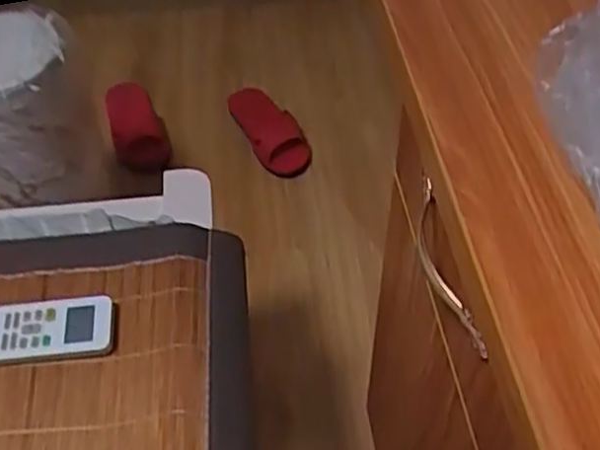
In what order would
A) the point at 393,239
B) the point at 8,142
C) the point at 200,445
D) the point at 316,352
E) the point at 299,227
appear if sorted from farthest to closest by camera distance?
the point at 299,227, the point at 316,352, the point at 8,142, the point at 393,239, the point at 200,445

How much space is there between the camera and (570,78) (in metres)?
0.357

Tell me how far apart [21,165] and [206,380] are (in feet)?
1.525

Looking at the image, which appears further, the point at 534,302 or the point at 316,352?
the point at 316,352

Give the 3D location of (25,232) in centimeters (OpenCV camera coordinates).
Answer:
(-27.5, 0.7, 71.9)

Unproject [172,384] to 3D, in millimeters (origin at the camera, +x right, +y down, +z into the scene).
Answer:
(-107, 134, 604)

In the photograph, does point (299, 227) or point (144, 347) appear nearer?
point (144, 347)

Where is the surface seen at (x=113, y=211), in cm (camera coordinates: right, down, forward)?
(-19.1, -1.4, 73.8)

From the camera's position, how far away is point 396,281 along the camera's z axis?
735mm

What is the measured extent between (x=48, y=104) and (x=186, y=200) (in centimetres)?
26.5

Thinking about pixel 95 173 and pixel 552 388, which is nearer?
pixel 552 388

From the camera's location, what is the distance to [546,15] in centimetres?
49.4

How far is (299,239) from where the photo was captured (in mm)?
1157

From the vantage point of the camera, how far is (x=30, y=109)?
0.884m

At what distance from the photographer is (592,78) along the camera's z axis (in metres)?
0.331

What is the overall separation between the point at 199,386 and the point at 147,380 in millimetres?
46

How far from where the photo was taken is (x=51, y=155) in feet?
3.028

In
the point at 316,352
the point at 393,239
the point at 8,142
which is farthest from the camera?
the point at 316,352

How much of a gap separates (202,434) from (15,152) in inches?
19.71

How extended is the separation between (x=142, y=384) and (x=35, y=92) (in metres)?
0.412

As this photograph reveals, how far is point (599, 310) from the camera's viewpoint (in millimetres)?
276

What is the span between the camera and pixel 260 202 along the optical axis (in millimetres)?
1175
